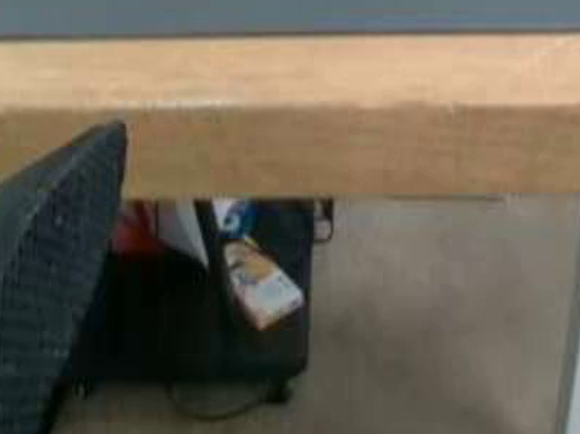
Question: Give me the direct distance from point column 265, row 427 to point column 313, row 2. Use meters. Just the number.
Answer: 0.960

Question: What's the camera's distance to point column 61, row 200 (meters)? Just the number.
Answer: 0.095

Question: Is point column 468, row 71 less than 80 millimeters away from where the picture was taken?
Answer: no

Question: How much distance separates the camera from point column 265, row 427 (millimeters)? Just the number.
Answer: 1128

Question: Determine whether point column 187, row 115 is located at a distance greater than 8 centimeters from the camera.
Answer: yes

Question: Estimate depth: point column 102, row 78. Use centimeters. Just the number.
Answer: 18.2

